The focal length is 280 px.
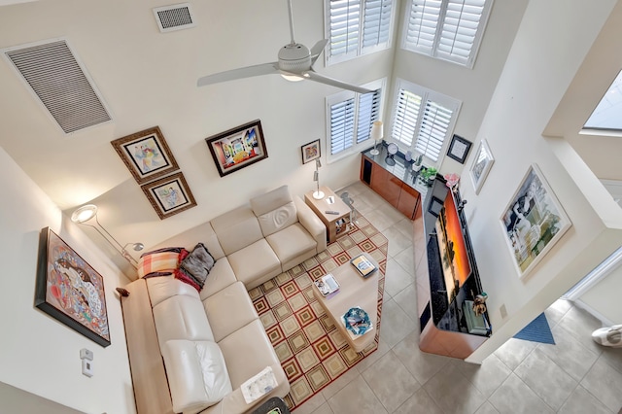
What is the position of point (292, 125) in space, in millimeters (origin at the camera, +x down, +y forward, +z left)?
(-1190, 4078, 278)

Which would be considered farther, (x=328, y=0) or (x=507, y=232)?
(x=328, y=0)

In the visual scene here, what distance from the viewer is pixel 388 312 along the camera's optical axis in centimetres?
389

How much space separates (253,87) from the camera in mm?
3455

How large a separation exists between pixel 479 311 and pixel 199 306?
317cm

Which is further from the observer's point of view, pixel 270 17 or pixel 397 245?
pixel 397 245

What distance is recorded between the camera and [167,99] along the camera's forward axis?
2984mm

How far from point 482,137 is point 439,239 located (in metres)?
1.44

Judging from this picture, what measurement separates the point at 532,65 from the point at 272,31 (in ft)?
8.71

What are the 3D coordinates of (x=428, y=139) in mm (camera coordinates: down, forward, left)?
(-1123, 4625, -1948)

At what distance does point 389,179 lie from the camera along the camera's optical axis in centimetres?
505

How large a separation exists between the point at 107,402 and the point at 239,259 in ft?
6.97

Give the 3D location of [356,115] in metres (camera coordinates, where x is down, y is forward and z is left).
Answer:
(-1.57, 4.75, -0.77)

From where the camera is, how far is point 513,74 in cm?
295

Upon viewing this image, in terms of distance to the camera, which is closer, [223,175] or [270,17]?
[270,17]

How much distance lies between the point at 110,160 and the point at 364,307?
11.0 feet

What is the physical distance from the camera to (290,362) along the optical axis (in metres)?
3.52

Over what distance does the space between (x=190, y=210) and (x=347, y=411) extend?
3163mm

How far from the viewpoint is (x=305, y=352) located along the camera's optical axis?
11.8 ft

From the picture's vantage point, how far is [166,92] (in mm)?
2943

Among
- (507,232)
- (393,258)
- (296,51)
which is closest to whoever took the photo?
(296,51)

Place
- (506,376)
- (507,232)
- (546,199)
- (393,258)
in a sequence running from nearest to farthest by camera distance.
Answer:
(546,199), (507,232), (506,376), (393,258)

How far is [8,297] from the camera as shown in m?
1.72
